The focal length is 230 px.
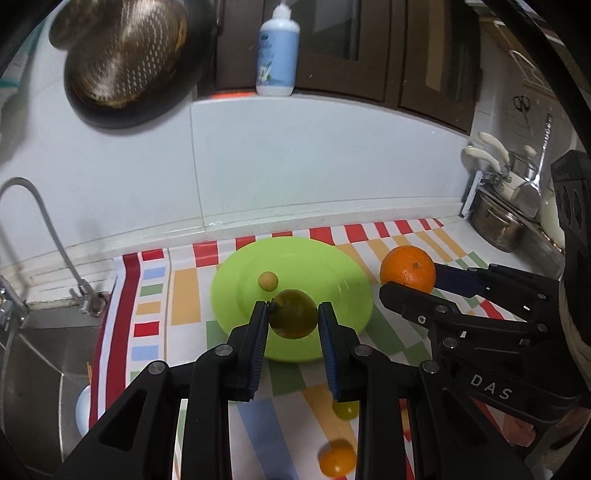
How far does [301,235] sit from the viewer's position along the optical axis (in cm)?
40.8

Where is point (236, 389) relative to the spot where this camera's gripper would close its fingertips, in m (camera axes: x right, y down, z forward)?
(-0.019, 0.012, -0.066)

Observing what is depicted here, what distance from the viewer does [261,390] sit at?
0.21 m

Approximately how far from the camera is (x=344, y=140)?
34.5 cm

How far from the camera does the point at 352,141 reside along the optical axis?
1.150 ft

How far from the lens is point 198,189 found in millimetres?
319

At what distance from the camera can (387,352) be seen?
0.805ft

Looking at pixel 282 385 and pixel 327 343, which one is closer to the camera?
pixel 327 343

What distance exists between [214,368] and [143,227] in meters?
0.35

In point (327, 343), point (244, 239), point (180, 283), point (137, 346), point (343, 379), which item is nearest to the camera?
point (343, 379)

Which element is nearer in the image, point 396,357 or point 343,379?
point 343,379

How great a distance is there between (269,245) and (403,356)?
0.26 metres

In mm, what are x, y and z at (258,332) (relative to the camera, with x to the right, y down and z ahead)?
(-15, 36, 95)

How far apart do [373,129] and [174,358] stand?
18.26 inches

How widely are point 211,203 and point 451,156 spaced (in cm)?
56.7

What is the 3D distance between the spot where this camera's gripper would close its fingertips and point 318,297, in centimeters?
18.4

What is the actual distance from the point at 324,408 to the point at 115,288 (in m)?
0.36

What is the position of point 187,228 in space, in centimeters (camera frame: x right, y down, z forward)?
(-17.6, -3.8, 35.0)

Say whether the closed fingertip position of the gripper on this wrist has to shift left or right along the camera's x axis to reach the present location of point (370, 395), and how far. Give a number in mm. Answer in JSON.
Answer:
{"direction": "right", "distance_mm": 24}

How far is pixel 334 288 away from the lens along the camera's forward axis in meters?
0.32

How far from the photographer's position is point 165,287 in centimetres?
30.6

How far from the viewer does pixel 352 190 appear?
16.41 inches

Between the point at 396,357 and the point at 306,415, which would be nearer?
the point at 306,415

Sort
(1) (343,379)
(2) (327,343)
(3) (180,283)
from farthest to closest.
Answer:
(3) (180,283), (2) (327,343), (1) (343,379)

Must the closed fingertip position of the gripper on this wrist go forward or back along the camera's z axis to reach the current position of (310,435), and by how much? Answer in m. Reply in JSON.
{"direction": "forward", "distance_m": 0.038}

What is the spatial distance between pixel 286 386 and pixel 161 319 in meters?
0.19

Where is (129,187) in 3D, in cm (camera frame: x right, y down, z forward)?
(-25.0, -9.7, 27.0)
